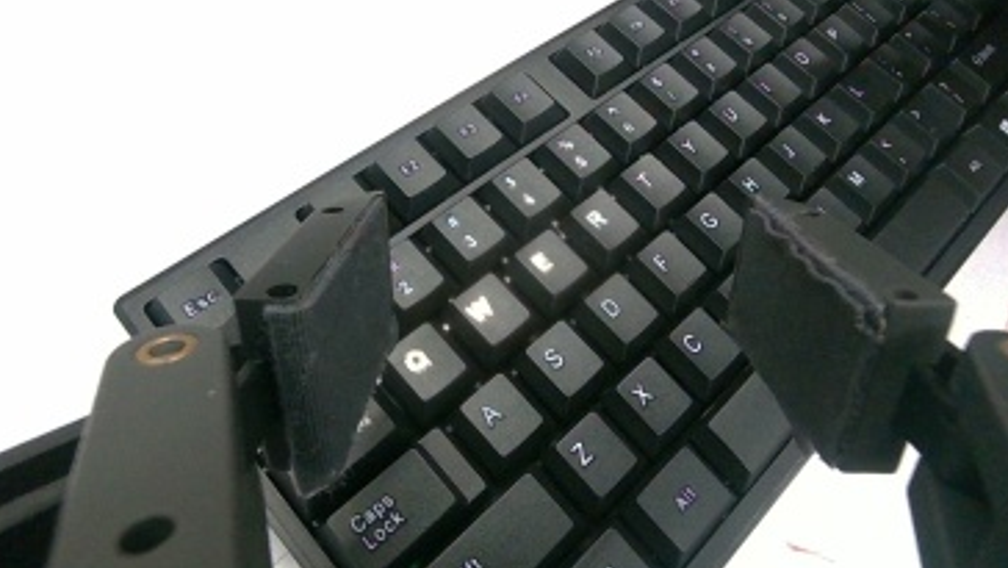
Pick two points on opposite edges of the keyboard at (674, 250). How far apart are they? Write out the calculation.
Physical size ≈ 13.1 cm
Edges: (549, 42), (801, 462)
Apparent size = √((801 − 549)² + (462 − 42)²) = 490 px
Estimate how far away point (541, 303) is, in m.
0.140
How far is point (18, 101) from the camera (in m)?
0.163
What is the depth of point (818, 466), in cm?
15.1
